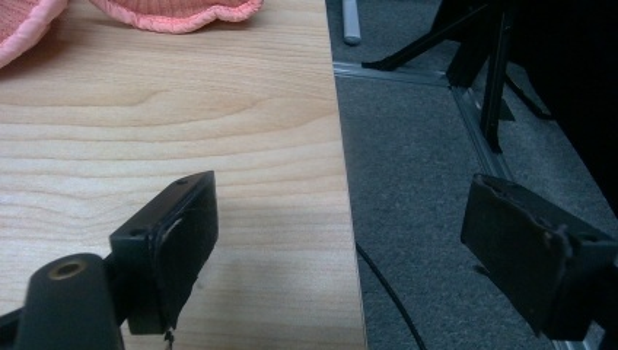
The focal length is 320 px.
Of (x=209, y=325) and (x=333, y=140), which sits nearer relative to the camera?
(x=209, y=325)

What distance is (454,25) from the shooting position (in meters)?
1.080

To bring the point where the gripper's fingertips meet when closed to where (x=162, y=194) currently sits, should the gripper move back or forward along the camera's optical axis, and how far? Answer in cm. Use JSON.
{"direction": "back", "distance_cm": 3.2}

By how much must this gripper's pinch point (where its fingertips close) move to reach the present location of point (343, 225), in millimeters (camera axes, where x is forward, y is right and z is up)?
(14, 5, -14)

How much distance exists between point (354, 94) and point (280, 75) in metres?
1.008

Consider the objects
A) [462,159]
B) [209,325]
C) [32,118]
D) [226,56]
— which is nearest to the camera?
[209,325]

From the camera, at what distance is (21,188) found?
121 millimetres

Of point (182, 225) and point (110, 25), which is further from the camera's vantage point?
point (110, 25)

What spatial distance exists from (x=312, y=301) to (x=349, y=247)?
0.081 ft

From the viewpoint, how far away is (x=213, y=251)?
0.114 metres

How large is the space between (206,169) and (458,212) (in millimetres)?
889

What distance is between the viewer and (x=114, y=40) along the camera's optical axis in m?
0.184

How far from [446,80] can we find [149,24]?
4.204 ft

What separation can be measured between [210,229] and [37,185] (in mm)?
85

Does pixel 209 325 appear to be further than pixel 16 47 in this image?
No

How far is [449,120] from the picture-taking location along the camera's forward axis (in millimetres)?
1126

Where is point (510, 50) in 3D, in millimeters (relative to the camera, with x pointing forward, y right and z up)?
(1158, 745, 458)

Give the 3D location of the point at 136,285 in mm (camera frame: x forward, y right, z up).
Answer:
(63, -35, -22)

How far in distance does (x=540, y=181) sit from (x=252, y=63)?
1120mm

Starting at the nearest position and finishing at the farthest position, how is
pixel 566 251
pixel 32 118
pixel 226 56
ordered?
1. pixel 566 251
2. pixel 32 118
3. pixel 226 56

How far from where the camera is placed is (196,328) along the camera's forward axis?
9.9 cm

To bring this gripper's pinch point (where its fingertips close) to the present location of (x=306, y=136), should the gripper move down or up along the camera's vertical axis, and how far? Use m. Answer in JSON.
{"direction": "up", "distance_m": 0.025}

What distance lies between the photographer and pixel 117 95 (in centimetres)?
15.6

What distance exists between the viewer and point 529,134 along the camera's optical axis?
1.131m

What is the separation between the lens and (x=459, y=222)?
867mm

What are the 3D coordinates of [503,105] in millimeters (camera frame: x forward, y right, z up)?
(1224, 758, 268)

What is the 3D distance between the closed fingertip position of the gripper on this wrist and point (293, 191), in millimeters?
26
